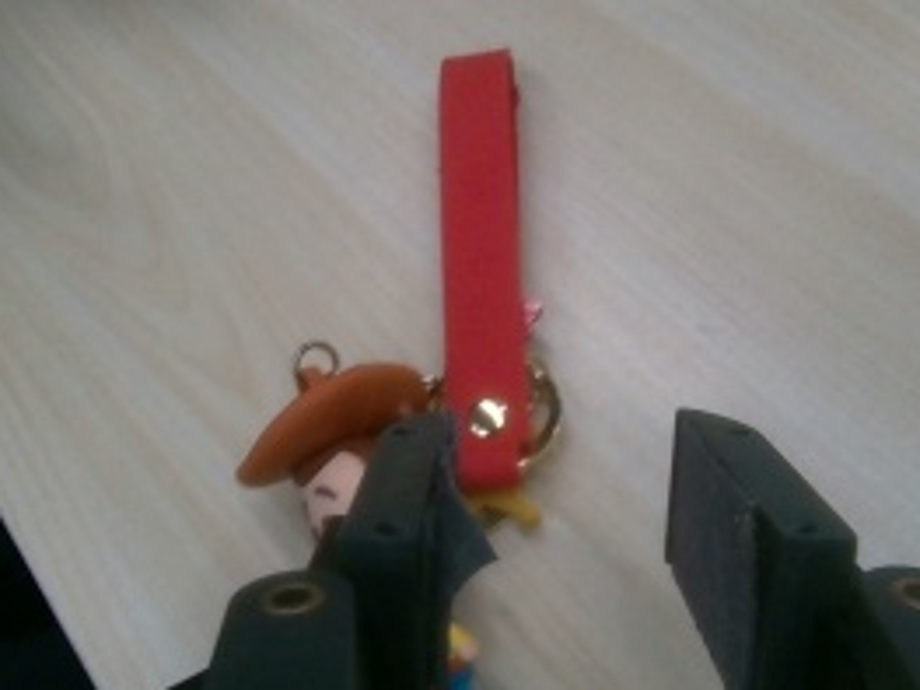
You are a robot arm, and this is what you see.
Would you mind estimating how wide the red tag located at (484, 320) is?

I'd put it at 1.5 centimetres.

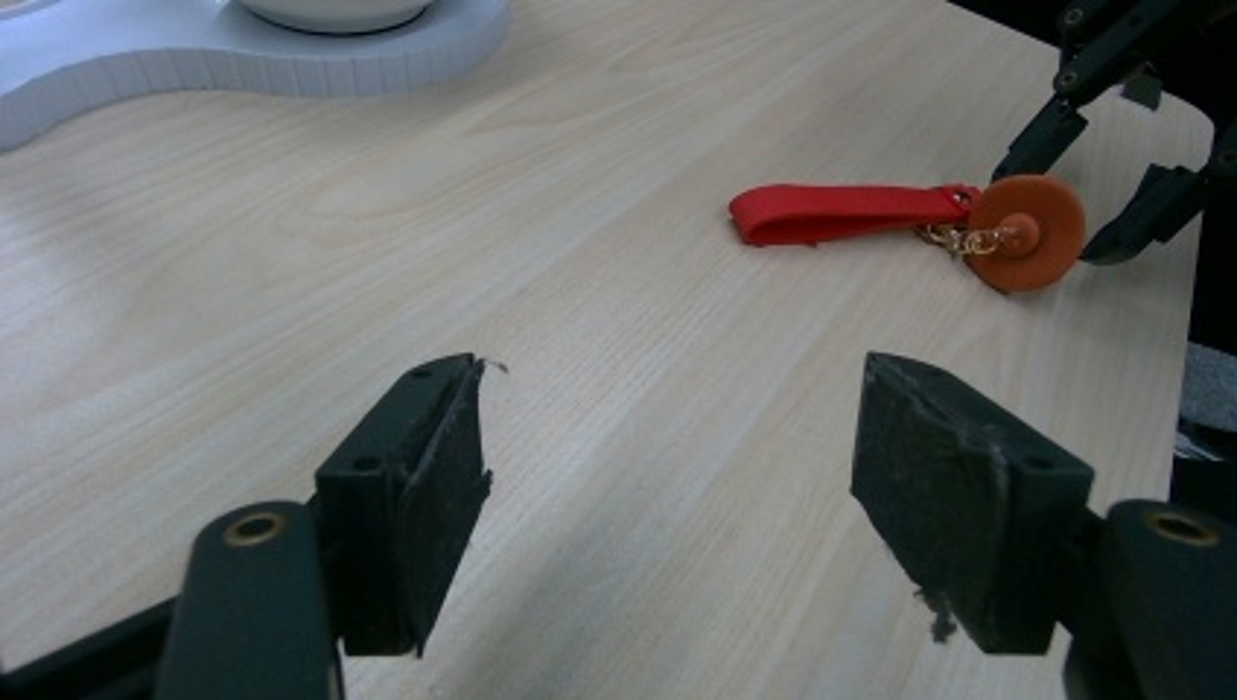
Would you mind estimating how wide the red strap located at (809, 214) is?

I'd put it at 1.7 centimetres.

